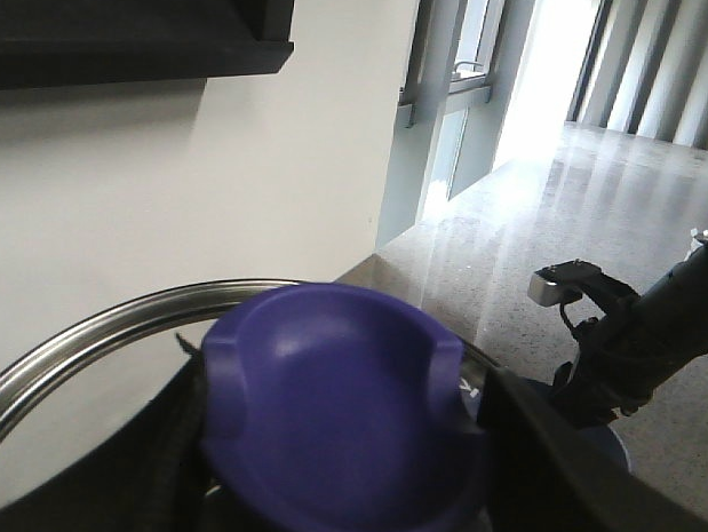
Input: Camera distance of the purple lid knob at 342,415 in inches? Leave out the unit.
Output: 4.3
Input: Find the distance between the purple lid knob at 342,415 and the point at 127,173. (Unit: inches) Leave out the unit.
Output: 13.2
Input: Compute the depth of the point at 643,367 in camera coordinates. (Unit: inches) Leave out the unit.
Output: 17.2
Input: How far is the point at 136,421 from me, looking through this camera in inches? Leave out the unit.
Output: 3.2
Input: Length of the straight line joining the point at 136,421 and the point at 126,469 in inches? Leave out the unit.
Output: 0.5
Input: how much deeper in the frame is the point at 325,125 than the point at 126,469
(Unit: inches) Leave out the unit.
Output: 21.2
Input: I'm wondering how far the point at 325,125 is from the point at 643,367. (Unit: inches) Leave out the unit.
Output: 15.0
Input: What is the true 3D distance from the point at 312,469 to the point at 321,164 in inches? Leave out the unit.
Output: 21.8
